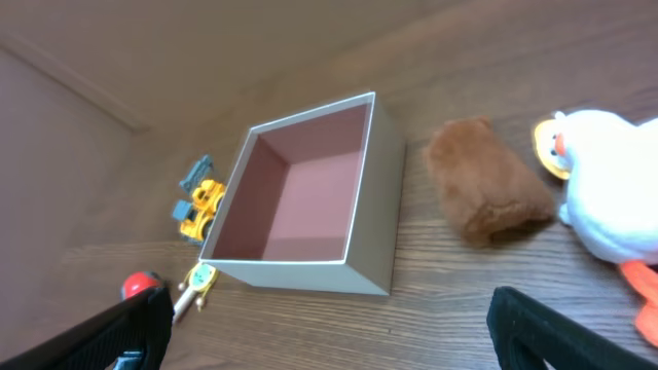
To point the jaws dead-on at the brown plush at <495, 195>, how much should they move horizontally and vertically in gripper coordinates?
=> right: 12.7cm and down: 4.2cm
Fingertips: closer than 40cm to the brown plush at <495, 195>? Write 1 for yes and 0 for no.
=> 1
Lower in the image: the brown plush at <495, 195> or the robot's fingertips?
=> the robot's fingertips
